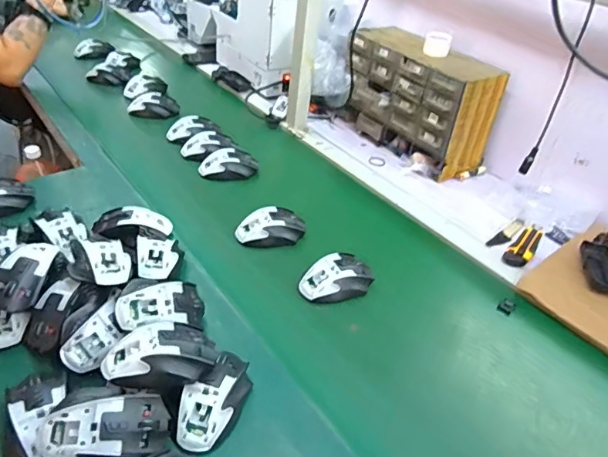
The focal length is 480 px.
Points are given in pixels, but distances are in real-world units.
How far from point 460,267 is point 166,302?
1.591 feet

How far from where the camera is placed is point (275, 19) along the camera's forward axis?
3.813ft

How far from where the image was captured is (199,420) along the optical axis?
512 millimetres

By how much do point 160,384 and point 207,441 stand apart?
84mm

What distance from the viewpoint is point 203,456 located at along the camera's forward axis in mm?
494

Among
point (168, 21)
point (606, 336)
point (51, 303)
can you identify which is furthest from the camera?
point (168, 21)

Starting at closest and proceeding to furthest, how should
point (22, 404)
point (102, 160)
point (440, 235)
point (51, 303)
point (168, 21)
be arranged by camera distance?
point (22, 404) < point (51, 303) < point (440, 235) < point (102, 160) < point (168, 21)

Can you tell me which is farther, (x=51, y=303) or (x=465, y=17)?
(x=465, y=17)

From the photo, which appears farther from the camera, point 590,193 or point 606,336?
point 590,193

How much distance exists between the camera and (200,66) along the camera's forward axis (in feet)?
4.743

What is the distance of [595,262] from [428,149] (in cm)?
38.2

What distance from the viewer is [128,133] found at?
1072 millimetres

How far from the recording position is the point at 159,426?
481 millimetres

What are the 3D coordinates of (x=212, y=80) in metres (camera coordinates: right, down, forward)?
(-0.267, -0.431, 1.389)

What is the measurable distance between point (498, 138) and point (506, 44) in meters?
0.198

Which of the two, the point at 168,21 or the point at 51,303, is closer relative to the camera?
the point at 51,303

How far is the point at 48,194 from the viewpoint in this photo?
0.836 m

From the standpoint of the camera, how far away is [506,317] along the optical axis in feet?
2.337

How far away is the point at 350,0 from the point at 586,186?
732mm

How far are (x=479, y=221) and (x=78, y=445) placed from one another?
74.9cm

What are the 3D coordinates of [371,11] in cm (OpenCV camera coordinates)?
(17.1, -54.9, 120.8)

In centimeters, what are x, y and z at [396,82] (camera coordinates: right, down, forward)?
(20.0, -31.5, 103.2)

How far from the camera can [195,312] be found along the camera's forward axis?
1.982ft
